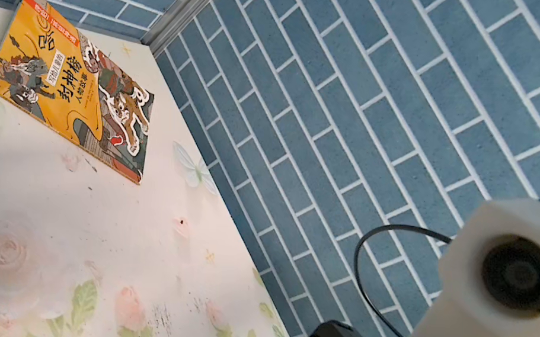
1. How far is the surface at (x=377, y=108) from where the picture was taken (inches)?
25.7 in
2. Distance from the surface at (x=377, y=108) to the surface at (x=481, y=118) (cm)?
12.4 cm
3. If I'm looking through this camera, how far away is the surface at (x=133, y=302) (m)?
0.426 m
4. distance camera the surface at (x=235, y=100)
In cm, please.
72.3 cm
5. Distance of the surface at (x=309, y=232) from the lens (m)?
0.701 m
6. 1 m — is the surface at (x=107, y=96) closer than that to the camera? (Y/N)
Y
